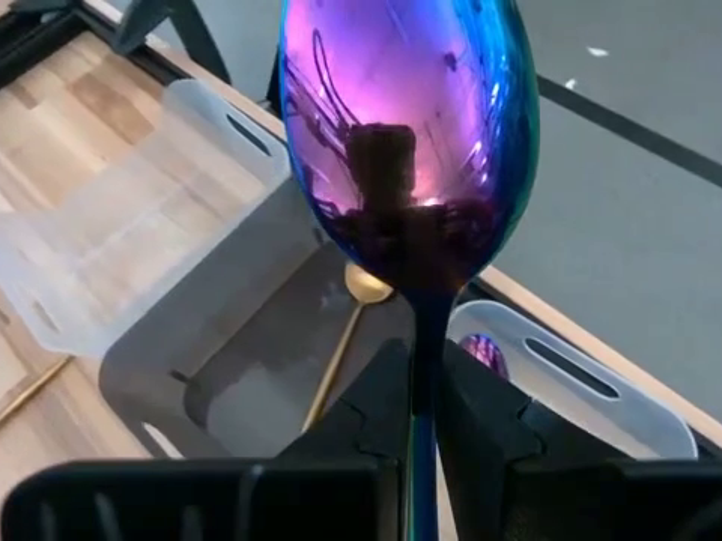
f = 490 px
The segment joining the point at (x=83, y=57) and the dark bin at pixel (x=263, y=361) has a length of 42.8cm.
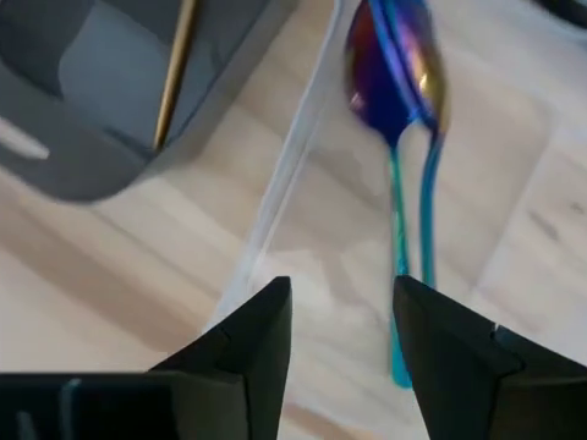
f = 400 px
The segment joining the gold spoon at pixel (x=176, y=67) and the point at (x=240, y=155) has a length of 5.6cm.
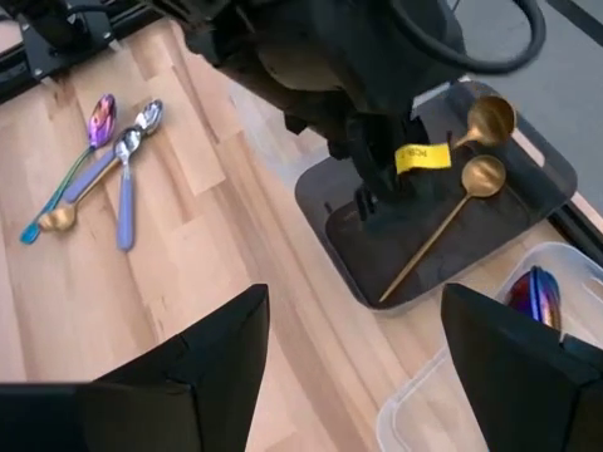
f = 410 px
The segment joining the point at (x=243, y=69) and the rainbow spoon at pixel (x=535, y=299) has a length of 26.9cm.
